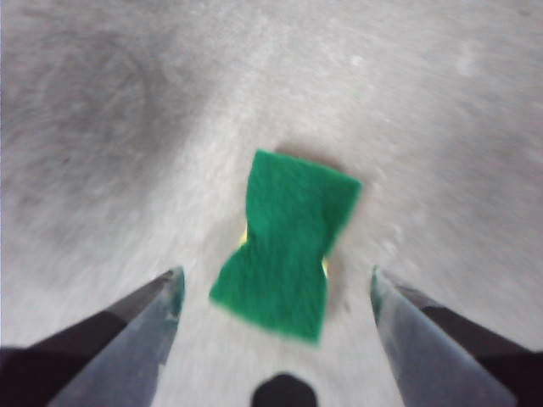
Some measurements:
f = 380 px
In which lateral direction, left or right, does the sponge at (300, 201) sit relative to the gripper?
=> Confirmed: right.
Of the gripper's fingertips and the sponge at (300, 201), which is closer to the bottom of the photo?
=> The gripper's fingertips are nearer the bottom of the photo than the sponge at (300, 201).
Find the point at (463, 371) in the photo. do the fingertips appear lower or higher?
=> In the photo, the fingertips appear higher than the point at (463, 371).
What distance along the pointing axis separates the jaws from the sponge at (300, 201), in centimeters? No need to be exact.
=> 9 centimeters more.
